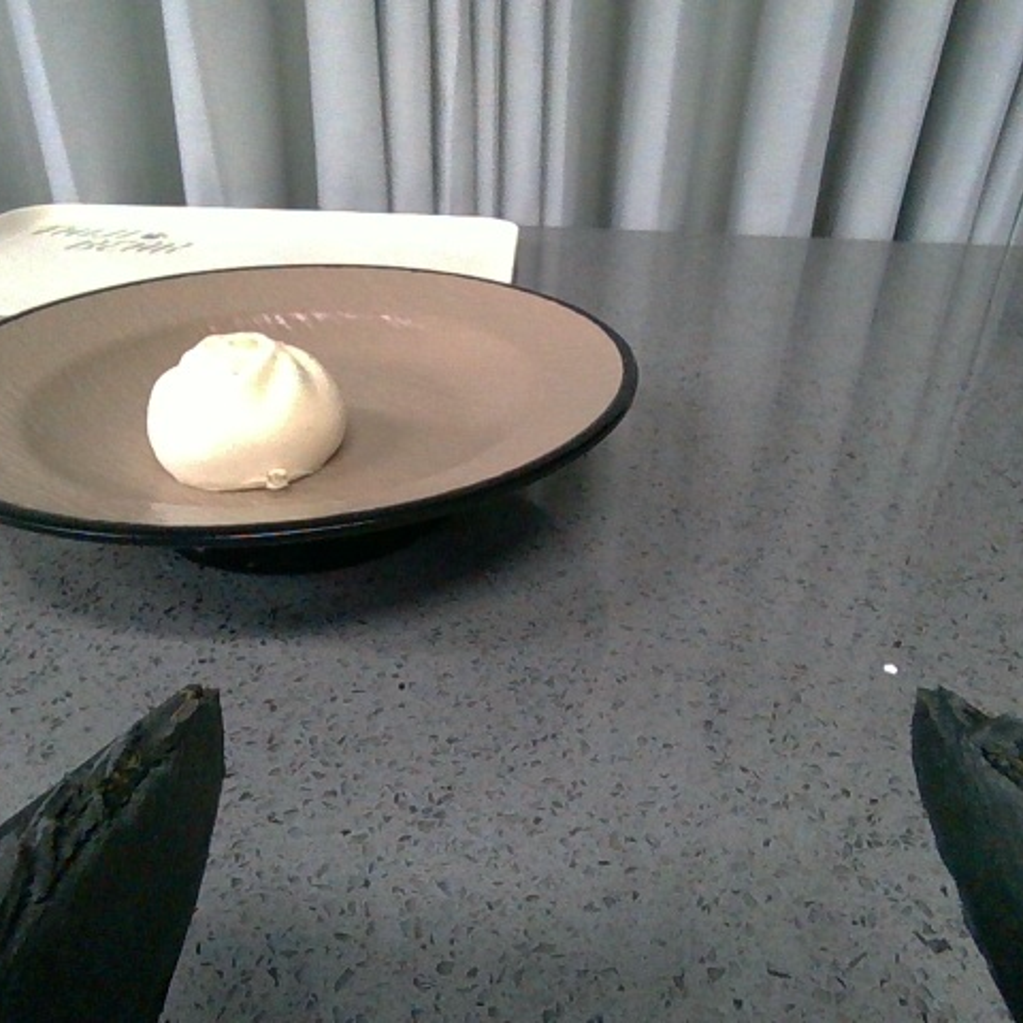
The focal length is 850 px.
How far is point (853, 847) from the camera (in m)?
0.172
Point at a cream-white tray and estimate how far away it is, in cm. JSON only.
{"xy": [26, 256], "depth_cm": 57.8}
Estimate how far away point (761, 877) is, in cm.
16.6
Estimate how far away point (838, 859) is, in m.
0.170
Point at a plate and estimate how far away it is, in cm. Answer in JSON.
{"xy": [476, 384], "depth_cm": 31.2}
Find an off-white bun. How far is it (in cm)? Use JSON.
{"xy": [246, 414], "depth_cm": 23.6}
